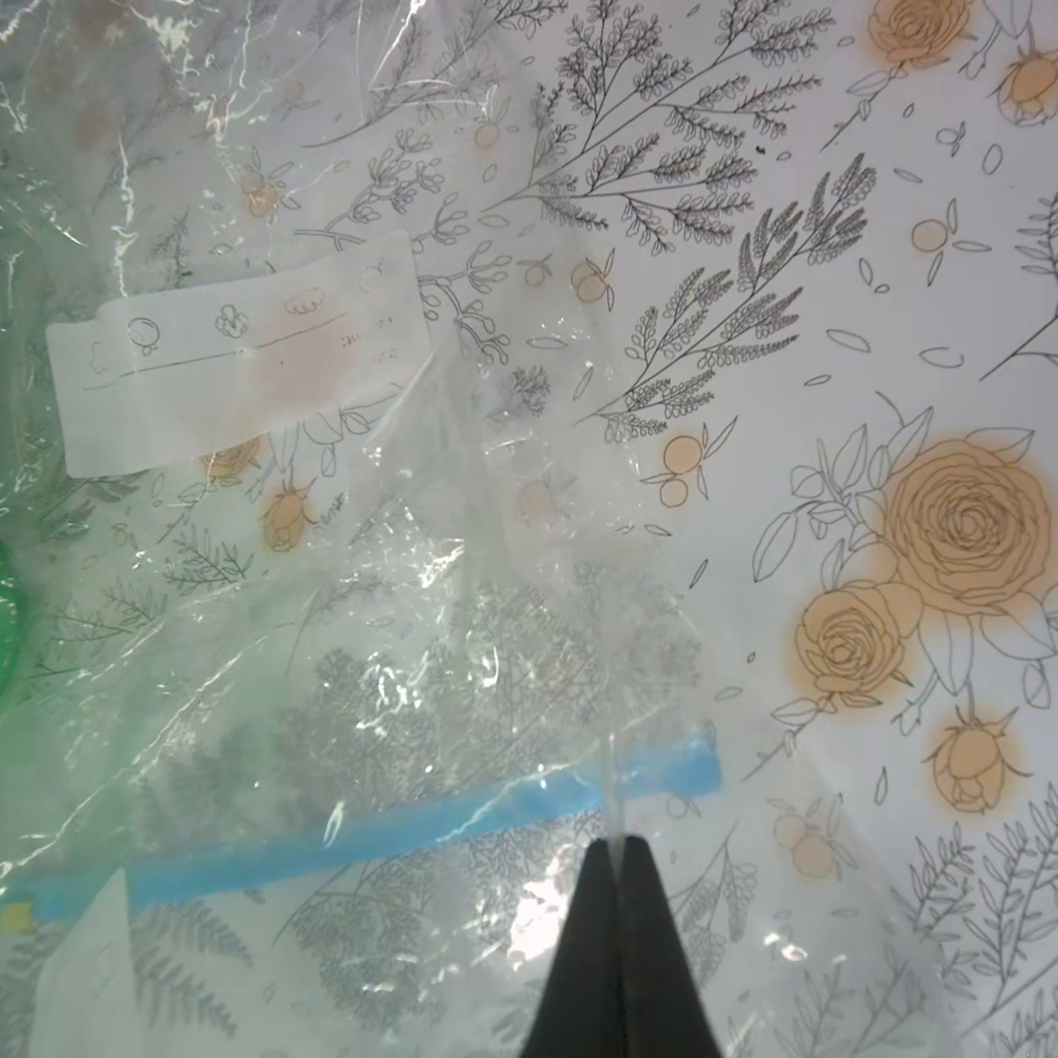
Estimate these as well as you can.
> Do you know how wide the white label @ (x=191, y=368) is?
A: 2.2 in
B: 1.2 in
A
